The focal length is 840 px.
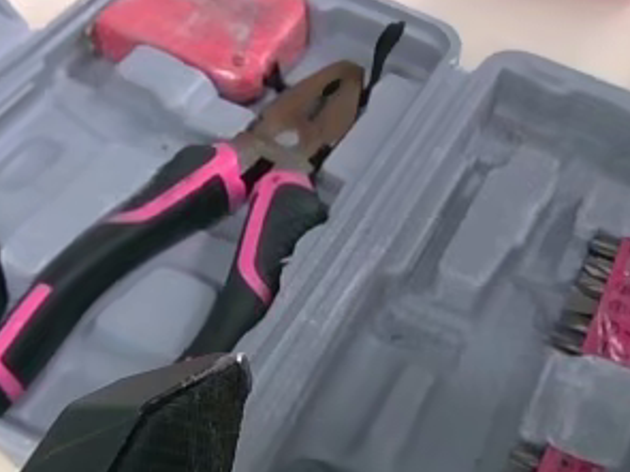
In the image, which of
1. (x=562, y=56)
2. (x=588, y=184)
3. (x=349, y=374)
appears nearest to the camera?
(x=349, y=374)

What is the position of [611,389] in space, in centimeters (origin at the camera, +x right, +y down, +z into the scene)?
(8.0, 4.1, 21.6)

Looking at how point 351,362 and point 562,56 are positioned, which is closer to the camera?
point 351,362

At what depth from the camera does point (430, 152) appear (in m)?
0.274

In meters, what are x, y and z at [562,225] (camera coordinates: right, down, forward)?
(0.078, -0.004, 0.258)

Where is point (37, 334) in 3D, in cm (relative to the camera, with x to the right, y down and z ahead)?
(-6.9, 2.5, 22.6)

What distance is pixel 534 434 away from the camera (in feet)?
0.681

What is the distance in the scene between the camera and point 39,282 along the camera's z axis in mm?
236

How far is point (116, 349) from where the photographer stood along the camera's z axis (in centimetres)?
23.0

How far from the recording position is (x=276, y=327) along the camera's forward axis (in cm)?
23.2

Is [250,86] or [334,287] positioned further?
[250,86]

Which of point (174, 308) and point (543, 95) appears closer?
point (174, 308)

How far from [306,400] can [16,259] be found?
0.298 feet

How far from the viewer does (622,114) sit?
0.279m

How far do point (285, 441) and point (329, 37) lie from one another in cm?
15.9

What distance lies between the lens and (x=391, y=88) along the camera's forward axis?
0.948ft

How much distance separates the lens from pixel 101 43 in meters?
0.301

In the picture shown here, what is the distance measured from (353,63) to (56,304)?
0.126 metres

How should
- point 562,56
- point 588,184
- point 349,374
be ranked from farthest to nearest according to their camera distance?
point 562,56
point 588,184
point 349,374

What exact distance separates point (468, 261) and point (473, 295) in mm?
12

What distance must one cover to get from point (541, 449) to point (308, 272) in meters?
0.082

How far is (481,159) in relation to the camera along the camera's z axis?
0.920 feet

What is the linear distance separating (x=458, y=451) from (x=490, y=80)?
135mm
